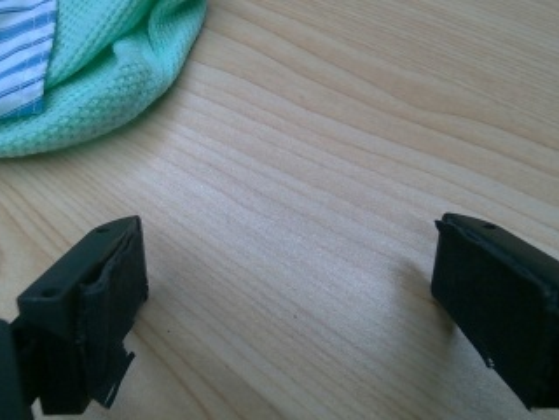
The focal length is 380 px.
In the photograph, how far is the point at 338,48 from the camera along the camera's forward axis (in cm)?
15.3

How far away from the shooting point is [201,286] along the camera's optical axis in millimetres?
107

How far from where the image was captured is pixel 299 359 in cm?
10.0

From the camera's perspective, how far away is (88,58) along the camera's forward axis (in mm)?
129

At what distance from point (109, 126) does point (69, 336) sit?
8.4 cm

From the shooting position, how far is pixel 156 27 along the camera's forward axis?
14.0 cm

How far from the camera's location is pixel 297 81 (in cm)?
14.4

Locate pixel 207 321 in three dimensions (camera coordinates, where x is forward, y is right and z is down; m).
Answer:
(0.103, -0.020, 0.030)

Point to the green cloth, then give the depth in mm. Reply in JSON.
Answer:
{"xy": [116, 79], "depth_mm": 121}

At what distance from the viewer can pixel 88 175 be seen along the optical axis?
121 mm

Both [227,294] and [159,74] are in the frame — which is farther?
[159,74]

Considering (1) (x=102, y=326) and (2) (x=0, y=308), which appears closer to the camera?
(1) (x=102, y=326)

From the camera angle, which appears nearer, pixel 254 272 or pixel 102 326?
pixel 102 326

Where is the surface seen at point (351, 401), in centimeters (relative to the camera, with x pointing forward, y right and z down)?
(9.7, 1.8, 4.9)

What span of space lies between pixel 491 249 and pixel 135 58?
119mm

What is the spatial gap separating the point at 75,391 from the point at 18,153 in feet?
0.296

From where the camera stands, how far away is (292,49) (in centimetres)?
15.1

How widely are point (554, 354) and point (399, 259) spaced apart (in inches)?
2.06
